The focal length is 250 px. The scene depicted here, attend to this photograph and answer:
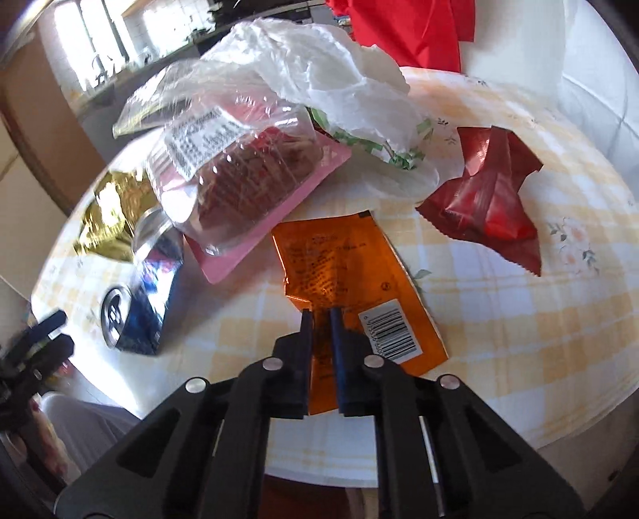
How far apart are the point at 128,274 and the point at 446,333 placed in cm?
28.5

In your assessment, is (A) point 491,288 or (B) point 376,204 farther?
(B) point 376,204

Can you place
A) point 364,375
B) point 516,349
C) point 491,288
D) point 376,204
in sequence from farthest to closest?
point 376,204 > point 491,288 > point 516,349 > point 364,375

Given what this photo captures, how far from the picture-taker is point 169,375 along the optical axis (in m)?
0.136

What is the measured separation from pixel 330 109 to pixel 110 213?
0.802 ft

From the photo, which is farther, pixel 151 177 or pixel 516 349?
pixel 151 177

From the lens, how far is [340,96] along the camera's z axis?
0.115 meters

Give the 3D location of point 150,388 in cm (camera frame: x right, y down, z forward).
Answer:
(-12.6, 9.9, 13.1)

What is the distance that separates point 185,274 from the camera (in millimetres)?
184

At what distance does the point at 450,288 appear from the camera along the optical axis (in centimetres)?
13.6

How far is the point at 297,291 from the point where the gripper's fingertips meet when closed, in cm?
2.7

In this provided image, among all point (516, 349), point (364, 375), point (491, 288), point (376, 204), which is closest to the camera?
point (364, 375)

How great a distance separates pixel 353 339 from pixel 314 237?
0.285 feet

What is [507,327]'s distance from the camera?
0.113 metres

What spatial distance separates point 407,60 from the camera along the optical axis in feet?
1.198

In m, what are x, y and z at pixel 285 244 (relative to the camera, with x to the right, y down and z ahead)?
(-0.023, -0.007, 0.163)

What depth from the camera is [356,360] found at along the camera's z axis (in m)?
0.081

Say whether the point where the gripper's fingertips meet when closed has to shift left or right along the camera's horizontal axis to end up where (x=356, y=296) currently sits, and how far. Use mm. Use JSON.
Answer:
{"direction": "right", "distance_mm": 20}

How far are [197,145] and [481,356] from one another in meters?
0.217

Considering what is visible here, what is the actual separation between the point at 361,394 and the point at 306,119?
14.4 cm

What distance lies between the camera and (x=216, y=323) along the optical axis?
153mm

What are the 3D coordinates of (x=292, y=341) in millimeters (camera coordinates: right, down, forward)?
(-11, 34, 93)

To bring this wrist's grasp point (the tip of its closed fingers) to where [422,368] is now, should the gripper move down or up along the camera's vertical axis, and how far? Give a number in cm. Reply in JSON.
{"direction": "down", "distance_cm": 2.4}

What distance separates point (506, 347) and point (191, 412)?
157 millimetres

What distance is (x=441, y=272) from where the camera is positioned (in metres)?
0.144

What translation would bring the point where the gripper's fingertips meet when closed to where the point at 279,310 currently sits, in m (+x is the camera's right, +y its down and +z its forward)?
(-0.027, -0.002, 0.022)

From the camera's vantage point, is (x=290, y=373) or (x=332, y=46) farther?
(x=332, y=46)
